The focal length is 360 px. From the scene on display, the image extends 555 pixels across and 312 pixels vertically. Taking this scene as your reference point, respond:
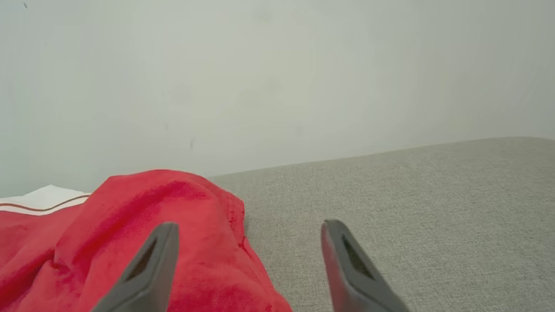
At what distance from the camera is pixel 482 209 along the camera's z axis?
0.30 m

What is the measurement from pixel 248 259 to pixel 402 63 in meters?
0.44

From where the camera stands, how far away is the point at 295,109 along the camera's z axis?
1.899 ft

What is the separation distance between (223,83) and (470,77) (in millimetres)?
364

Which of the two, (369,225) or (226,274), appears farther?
(369,225)

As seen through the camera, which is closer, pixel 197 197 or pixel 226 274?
pixel 226 274

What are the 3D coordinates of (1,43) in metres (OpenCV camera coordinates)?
(-0.416, -0.169, 0.549)

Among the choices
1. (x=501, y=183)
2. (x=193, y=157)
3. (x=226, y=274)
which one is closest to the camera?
(x=226, y=274)

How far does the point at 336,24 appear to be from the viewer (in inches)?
21.40

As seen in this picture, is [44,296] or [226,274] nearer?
[226,274]

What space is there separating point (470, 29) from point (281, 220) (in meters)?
0.42

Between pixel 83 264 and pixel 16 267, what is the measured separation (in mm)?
66

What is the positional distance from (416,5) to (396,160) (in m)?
0.24

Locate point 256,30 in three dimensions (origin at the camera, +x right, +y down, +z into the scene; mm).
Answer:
(-31, -175, 546)

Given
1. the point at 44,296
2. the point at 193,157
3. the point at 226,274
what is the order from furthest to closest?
the point at 193,157
the point at 44,296
the point at 226,274

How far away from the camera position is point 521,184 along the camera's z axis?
329mm

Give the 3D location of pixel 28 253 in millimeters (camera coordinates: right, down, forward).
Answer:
(-200, 77, 267)

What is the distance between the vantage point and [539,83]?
0.56 meters

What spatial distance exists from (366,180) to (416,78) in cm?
26.1

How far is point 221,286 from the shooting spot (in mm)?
187

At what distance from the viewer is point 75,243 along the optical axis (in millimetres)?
243

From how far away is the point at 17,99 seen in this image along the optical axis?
574mm

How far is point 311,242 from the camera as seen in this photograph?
0.911 ft
